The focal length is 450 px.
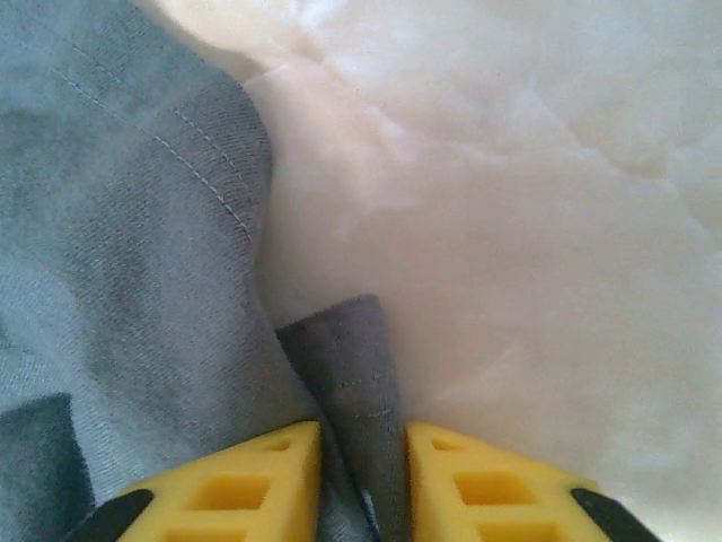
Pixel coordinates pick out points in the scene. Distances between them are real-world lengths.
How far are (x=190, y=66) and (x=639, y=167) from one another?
90 millimetres

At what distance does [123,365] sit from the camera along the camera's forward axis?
94 mm

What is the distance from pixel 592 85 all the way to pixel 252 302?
76 mm

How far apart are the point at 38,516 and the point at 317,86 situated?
0.392 feet

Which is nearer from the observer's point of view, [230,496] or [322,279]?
[230,496]

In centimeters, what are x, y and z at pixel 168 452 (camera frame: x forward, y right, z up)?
(9.4, -4.1, -3.8)

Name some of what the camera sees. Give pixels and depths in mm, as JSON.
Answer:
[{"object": "shirt", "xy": [125, 226], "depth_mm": 92}]

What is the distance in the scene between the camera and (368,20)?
8.6 centimetres

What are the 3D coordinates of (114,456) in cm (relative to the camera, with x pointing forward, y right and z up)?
(9.8, -5.5, -4.0)

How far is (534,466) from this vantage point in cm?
7.1

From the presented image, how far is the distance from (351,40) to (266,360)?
0.066 metres

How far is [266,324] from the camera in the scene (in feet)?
0.297

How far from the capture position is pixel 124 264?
0.093m

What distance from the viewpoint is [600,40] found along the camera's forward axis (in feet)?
0.257

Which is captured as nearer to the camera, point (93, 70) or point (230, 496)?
point (230, 496)

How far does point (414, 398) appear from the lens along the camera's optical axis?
0.304 feet

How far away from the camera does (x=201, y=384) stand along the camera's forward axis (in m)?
0.092
